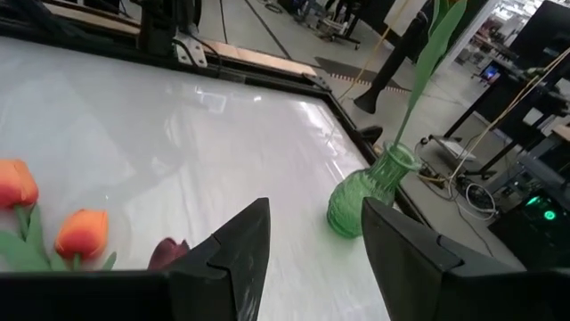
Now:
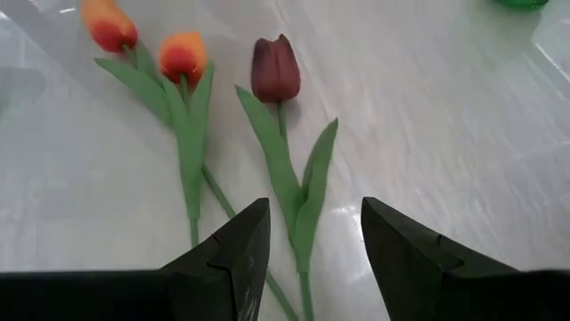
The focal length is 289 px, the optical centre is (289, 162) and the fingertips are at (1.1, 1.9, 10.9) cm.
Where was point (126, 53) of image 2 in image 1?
[14, 213]
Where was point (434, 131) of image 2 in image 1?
out of view
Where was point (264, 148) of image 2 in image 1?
out of view
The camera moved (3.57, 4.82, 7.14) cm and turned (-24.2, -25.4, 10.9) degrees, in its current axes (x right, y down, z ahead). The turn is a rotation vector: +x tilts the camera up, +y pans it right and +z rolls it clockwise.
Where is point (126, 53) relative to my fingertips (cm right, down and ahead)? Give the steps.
In image 1: (14, 213)
Lens distortion: small
With the camera's turn undone = (14, 213) rotated by (24.2, 25.4, -10.9) degrees = (196, 119)
Parallax in x = 196 - 126 = 70 px
Pixels from centre = 196 - 289 = -93 px
Depth = (focal length * move right - pixels from centre * move ahead) / parallax = (289 * 3.57 - (-93) * 7.14) / 70 = (1031.73 - (-664.02)) / 70 = 1695.75 / 70 = 24.2 cm
Right of the camera: about -13.9 cm
Down from the camera: about -9.2 cm
Offset = (right, down, depth) - fingertips = (-13.9, -9.2, 24.2) - (1.1, 1.9, 10.9) = (-15.0, -11.1, 13.3) cm
Is that point where the fingertips would close? no
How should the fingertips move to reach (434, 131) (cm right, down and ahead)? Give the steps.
In image 1: out of view, so can't triangulate
Depth: about 20.5 cm
Right of the camera = (x - centre x) * depth / focal length = (434 - 289) * 20.5 / 289 = 10.3 cm
Down from the camera = (y - centre y) * depth / focal length = (131 - 162) * 20.5 / 289 = -2.2 cm
Offset = (right, down, depth) - fingertips = (10.3, -2.2, 20.5) - (1.1, 1.9, 10.9) = (9.2, -4.1, 9.6) cm
Is that point where the fingertips would close? no
